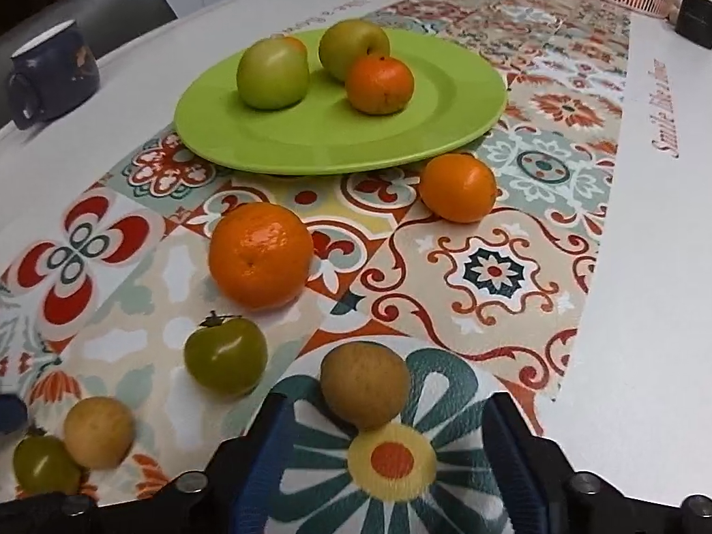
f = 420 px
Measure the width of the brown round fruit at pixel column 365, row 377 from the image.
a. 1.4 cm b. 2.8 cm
b.
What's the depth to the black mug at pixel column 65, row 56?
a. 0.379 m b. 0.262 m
b.
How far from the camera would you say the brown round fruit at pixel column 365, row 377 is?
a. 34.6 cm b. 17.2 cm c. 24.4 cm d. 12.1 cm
d.
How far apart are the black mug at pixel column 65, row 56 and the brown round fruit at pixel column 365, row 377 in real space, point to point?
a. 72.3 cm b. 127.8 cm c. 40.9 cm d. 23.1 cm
c.
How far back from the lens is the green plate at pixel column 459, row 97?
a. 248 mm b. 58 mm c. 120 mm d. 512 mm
a.
